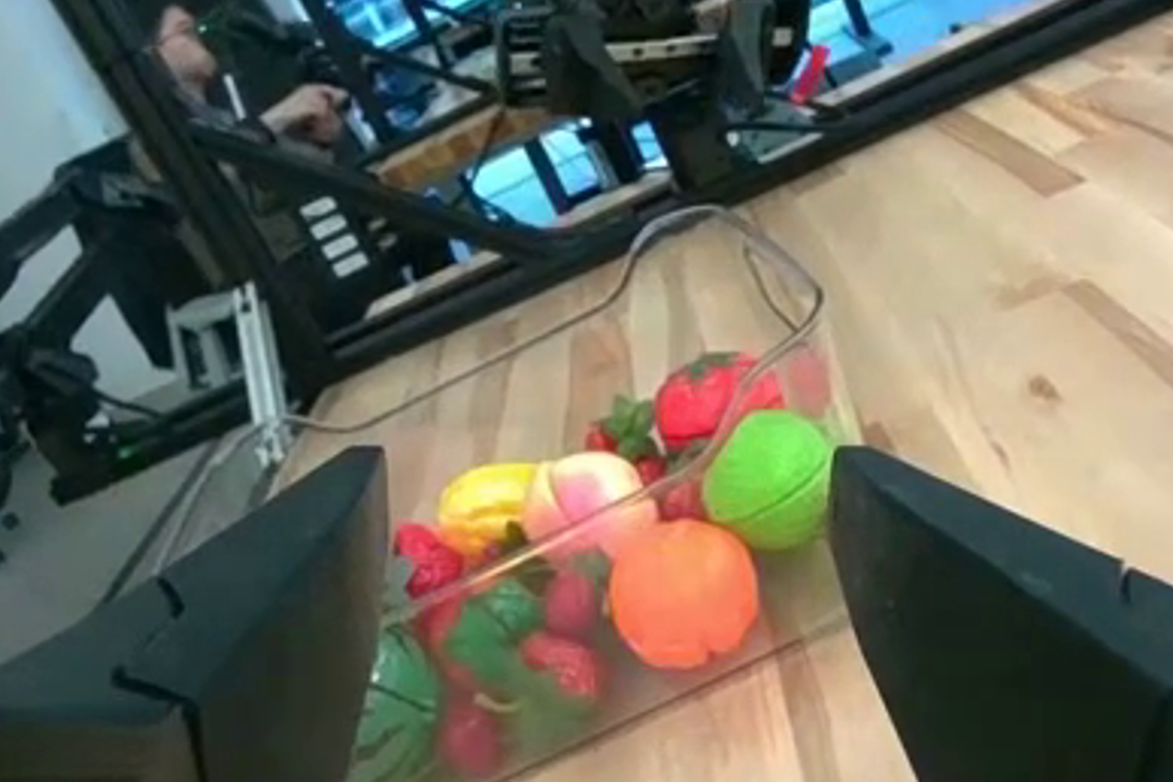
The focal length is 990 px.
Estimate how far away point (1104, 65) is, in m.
0.648
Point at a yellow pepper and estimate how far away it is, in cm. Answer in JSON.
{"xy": [480, 504], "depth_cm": 37.1}
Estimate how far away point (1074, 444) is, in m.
0.352
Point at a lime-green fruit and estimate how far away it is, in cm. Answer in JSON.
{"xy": [765, 489], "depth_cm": 30.5}
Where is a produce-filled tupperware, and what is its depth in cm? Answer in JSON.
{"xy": [638, 613], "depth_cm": 31.1}
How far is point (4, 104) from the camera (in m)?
3.758
